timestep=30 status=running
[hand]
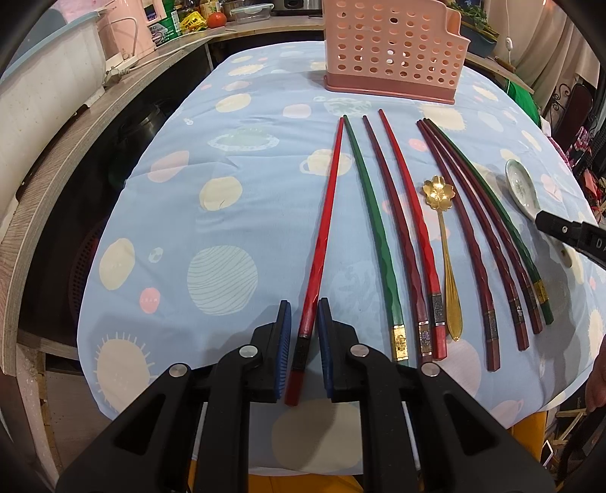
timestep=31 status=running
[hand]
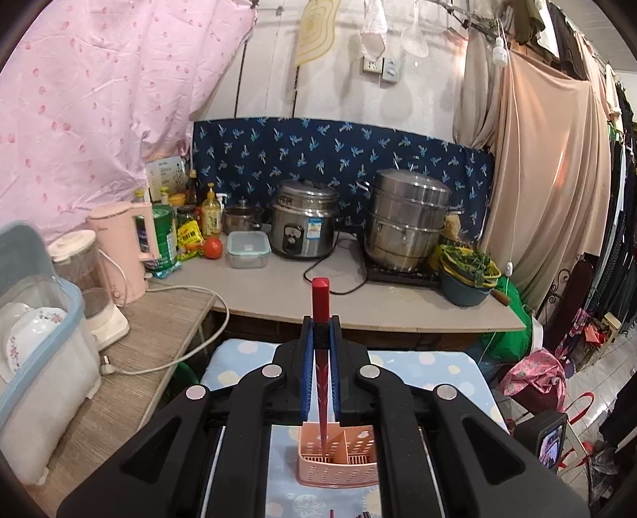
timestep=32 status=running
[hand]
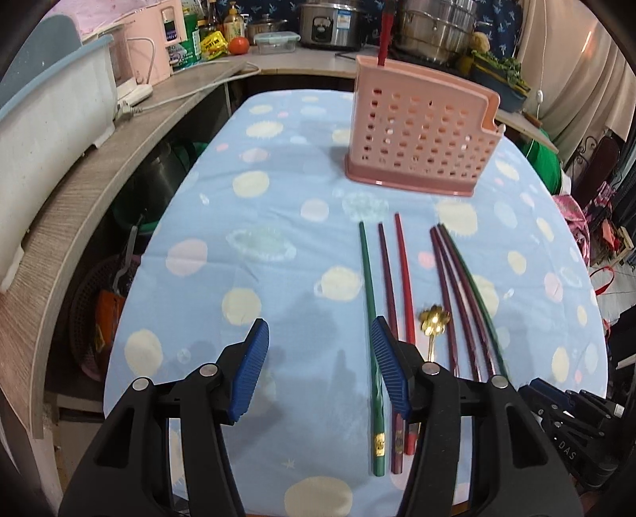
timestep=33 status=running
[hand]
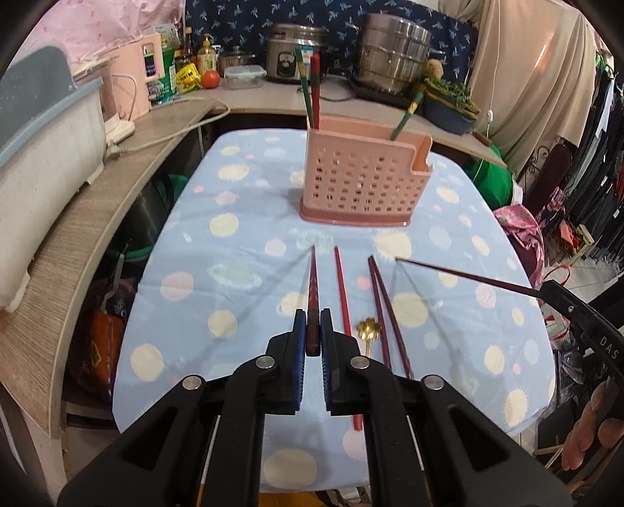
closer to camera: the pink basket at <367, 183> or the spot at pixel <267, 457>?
The spot at pixel <267, 457>

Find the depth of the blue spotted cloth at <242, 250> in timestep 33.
0.319 metres

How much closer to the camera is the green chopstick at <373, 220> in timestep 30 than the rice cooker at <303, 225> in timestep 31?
0.690 metres

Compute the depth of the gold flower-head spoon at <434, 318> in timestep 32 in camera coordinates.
0.193 metres

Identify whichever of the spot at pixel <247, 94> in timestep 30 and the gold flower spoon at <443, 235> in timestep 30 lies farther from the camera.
The spot at pixel <247, 94> in timestep 30

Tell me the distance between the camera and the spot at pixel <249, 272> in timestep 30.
0.140 metres

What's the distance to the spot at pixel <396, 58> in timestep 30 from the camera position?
0.189 metres

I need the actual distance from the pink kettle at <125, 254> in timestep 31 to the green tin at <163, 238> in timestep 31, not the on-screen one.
0.172 metres

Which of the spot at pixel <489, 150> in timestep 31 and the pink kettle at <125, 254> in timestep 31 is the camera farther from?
The spot at pixel <489, 150> in timestep 31

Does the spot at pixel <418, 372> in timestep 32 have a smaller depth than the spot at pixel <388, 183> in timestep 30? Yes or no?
Yes

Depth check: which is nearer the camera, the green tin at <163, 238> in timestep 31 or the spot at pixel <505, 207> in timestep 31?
The green tin at <163, 238> in timestep 31

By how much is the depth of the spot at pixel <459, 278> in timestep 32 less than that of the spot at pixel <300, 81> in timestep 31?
0.724 metres

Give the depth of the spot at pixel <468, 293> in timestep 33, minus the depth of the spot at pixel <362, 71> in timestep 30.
0.098 metres

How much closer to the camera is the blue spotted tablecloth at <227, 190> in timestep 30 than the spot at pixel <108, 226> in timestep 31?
0.249 metres

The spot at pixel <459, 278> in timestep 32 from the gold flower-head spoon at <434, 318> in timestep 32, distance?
0.063 metres

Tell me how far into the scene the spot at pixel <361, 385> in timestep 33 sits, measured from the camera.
0.068 metres

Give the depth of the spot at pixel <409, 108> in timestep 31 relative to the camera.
0.990 metres

